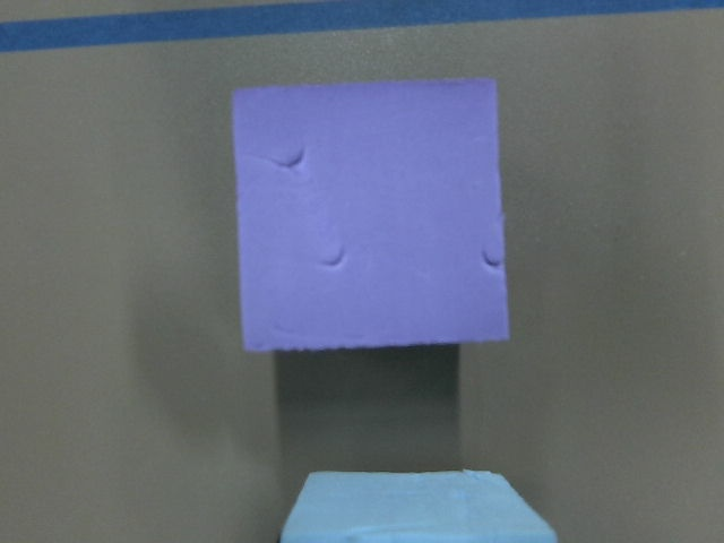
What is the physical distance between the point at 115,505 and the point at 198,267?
0.088 metres

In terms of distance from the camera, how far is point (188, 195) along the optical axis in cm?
18.0

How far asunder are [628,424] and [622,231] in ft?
0.220

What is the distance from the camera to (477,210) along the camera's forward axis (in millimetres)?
119

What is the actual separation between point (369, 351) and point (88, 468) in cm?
10.6

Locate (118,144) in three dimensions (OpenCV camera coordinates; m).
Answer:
(-0.084, -0.043, 0.180)

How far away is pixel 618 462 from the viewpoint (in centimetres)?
18.1

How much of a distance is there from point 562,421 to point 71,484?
0.172m

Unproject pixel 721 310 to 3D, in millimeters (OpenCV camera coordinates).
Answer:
(124, 14, 180)

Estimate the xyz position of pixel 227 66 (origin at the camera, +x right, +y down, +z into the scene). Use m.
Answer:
(-0.046, -0.070, 0.180)

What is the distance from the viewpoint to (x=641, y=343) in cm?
18.0

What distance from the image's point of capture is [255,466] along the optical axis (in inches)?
7.13

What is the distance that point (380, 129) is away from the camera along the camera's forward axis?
119 mm

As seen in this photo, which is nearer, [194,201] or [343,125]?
[343,125]

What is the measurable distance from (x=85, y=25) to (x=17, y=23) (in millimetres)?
24

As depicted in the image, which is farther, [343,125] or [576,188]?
[576,188]

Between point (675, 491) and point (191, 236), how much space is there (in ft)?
0.623

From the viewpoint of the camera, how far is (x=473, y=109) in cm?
11.9

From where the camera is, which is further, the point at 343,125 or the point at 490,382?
the point at 490,382

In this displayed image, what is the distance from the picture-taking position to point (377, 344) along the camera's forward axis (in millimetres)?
119

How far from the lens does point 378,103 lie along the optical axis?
0.119m
